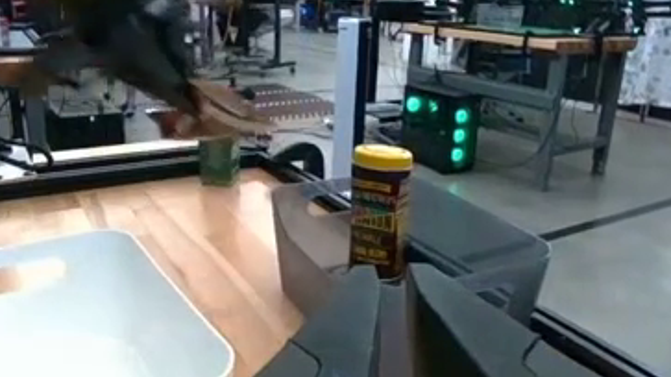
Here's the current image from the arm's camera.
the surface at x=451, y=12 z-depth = 147.3 inches
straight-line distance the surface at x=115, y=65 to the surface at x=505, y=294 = 12.0 inches
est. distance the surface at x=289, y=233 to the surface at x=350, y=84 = 108.5 inches
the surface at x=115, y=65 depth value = 16.1 inches
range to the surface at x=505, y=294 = 15.2 inches
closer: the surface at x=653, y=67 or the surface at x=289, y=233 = the surface at x=289, y=233
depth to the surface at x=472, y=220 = 19.1 inches
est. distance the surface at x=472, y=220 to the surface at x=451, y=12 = 137.7 inches
